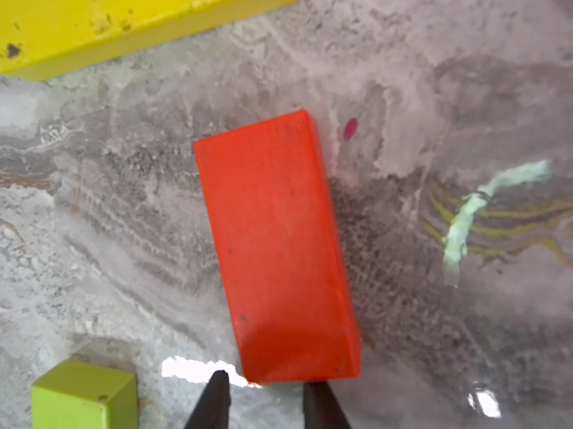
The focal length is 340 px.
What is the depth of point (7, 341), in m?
0.130
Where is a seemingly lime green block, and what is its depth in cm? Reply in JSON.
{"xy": [83, 396], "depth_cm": 10.3}
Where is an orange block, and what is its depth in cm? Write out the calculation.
Location: (260, 162)
Edges: (220, 266), (339, 241)
Size in the image = sqrt((339 - 220)^2 + (266 - 241)^2) = 122 px
Actual size: about 3.0 cm
Distance from the camera = focal length * actual size / size in the image = 340 * 3.0 / 122 = 8.4 cm
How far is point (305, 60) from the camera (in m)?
0.088
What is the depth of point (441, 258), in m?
0.085
